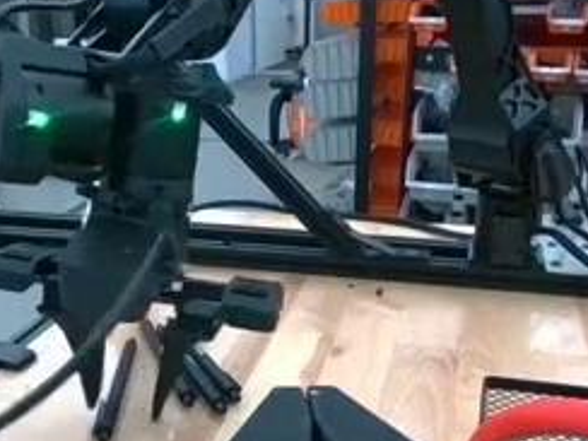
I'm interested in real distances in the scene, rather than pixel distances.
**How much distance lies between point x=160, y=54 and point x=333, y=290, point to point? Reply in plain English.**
Around 0.343 m.

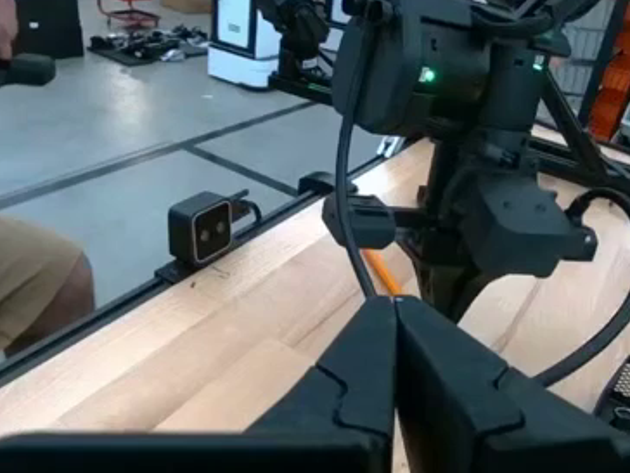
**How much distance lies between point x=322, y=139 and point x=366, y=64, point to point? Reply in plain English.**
Around 2.642 m.

